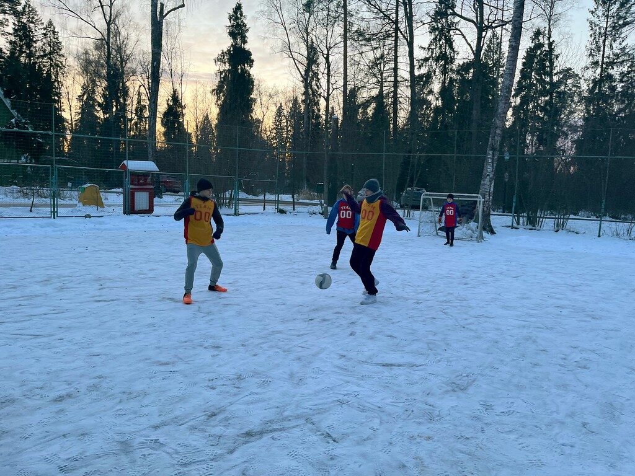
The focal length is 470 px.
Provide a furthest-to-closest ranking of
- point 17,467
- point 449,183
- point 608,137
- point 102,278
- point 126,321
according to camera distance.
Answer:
1. point 449,183
2. point 608,137
3. point 102,278
4. point 126,321
5. point 17,467

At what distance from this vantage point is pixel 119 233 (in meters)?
15.0

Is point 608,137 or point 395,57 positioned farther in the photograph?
point 395,57

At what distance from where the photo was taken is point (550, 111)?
30.4m

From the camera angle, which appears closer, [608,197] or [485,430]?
[485,430]

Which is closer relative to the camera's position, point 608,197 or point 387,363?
point 387,363

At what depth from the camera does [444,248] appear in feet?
44.3

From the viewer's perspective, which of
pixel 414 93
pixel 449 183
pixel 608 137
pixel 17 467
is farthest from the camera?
pixel 414 93

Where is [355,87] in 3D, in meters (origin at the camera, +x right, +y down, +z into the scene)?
(2.38, -9.41, 29.56)

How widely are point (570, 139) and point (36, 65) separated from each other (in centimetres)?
3264

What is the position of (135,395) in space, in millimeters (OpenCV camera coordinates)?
(-1388, 1204, 3619)

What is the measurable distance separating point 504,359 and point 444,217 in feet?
35.1

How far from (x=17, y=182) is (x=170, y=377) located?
1987 cm

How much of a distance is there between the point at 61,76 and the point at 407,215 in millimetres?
32397

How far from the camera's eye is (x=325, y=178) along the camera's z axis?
75.1 feet

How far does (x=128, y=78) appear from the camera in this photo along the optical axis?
3441 centimetres

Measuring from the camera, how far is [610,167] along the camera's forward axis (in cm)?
1983

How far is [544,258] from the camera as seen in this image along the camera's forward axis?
39.5 feet

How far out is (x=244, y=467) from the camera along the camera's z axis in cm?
271

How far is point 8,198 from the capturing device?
21547 mm

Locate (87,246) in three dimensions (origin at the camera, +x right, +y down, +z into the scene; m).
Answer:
(-5.65, 0.22, 11.66)

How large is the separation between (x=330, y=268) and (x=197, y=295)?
11.1 feet

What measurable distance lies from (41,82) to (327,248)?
28345mm
